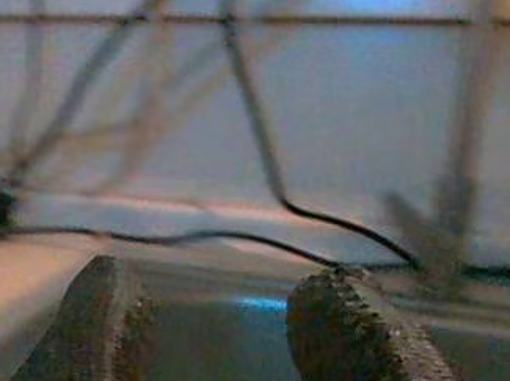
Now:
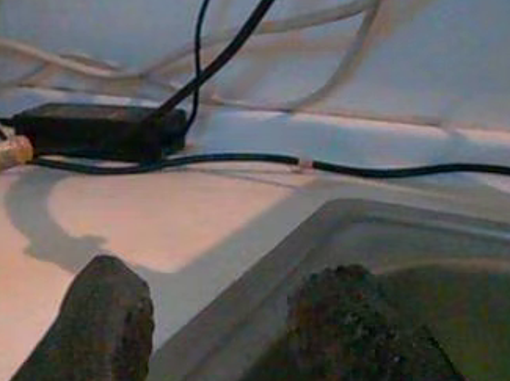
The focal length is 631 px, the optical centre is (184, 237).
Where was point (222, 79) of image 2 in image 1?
[34, 171]
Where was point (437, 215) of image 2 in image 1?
[187, 267]
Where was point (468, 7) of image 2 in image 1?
[202, 124]
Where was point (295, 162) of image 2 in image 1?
[93, 233]
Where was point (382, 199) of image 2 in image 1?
[154, 258]
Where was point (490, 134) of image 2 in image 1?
[226, 209]
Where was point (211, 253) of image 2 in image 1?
[22, 299]
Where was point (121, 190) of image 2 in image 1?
out of view
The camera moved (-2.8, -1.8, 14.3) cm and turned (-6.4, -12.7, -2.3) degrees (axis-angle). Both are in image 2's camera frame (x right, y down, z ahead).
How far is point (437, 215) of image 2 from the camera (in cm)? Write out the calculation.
In image 1: (187, 267)
Lens distortion: small
Without the rotation = (187, 267) rotated by (6.4, 12.7, 2.3) degrees = (330, 199)
Disparity in x = 330 - 437 = -107 px
Pixels from centre = 330 - 184 = 146 px
Depth = (focal length * move right - pixels from centre * move ahead) / disparity = (631 * (-2.8) - 146 * 14.3) / (-107) = (-1766.8 - 2087.8) / (-107) = -3854.6 / (-107) = 36.0 cm
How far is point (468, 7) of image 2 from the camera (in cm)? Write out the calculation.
In image 1: (202, 124)
Lens distortion: small
Without the rotation = (202, 124) rotated by (6.4, 12.7, 2.3) degrees = (354, 48)
Disparity in x = 354 - 468 = -114 px
Pixels from centre = 354 - 184 = 170 px
Depth = (focal length * move right - pixels from centre * move ahead) / disparity = (631 * (-2.8) - 170 * 14.3) / (-114) = (-1766.8 - 2431) / (-114) = -4197.8 / (-114) = 36.8 cm
